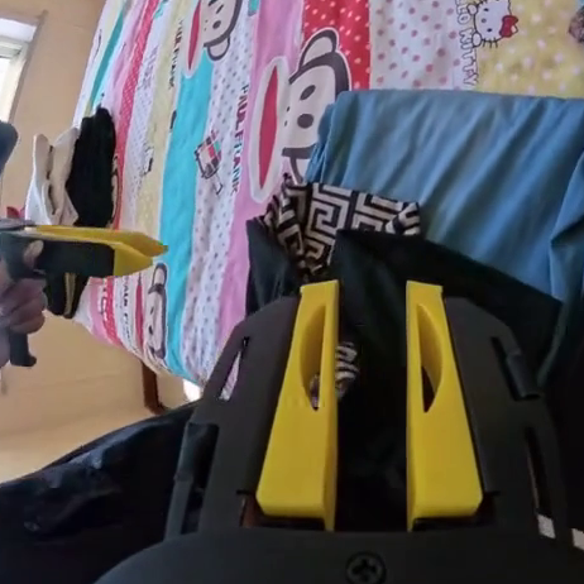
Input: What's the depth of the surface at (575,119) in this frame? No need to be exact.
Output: Depth: 7 inches.
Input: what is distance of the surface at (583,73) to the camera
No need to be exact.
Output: It's about 7 inches away.
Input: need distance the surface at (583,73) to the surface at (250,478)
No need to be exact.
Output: Somewhere around 13 inches.
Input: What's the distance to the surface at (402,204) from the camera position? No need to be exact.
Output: About 11 inches.
